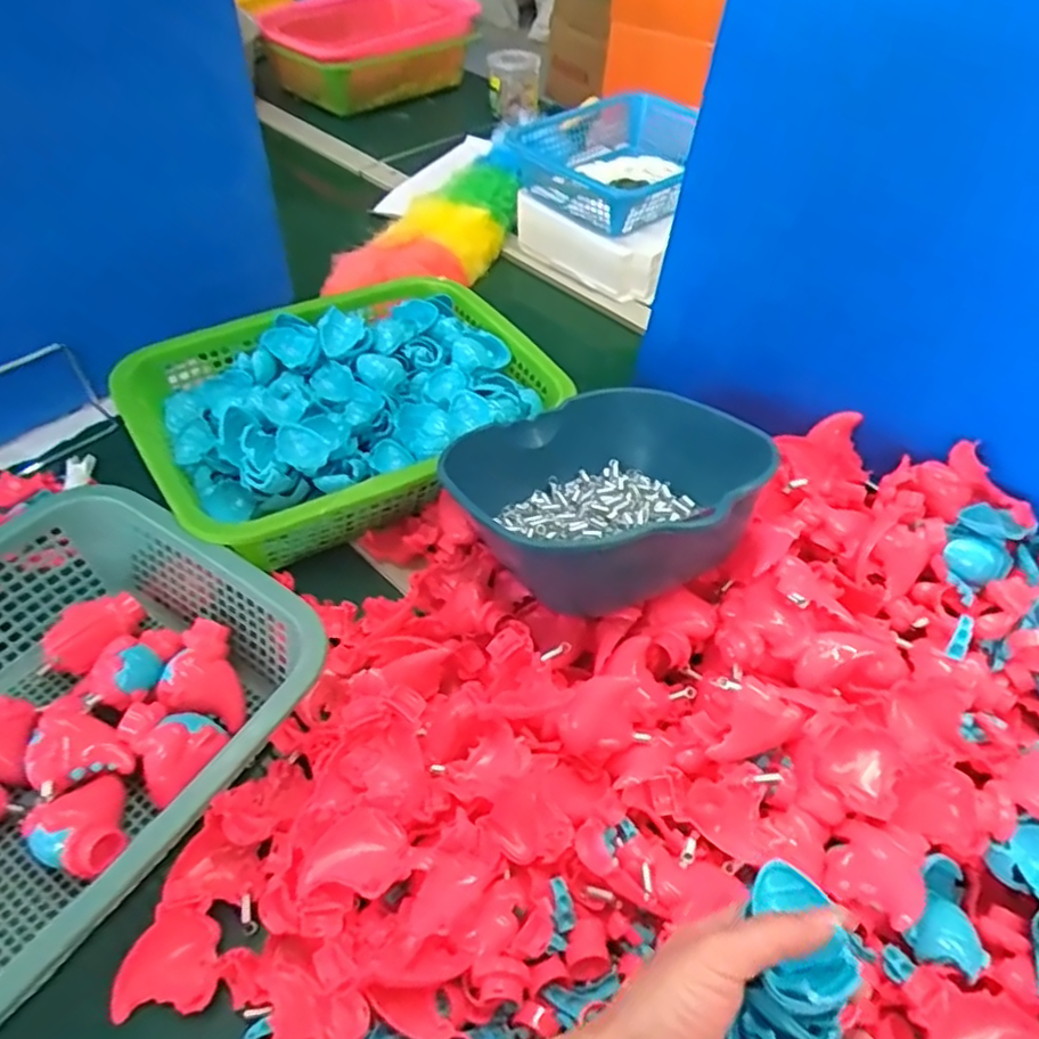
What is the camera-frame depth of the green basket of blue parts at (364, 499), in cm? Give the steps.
Edges: (160, 494), (539, 346)
True size across the line of sight ≈ 36.2 cm
Size in the image = √((539 − 160)² + (494 − 346)²) = 407 px
Focal length ≈ 740 px
Depth = focal length × true size ÷ size in the image = 740 × 36.2 ÷ 407 = 65.8 cm
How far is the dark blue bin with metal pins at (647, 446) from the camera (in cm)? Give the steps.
Edges: (482, 539), (772, 442)
True size across the line of sight ≈ 22.6 cm
Size in the image = √((772 − 482)² + (539 − 442)²) = 306 px
Depth = focal length × true size ÷ size in the image = 740 × 22.6 ÷ 306 = 54.7 cm
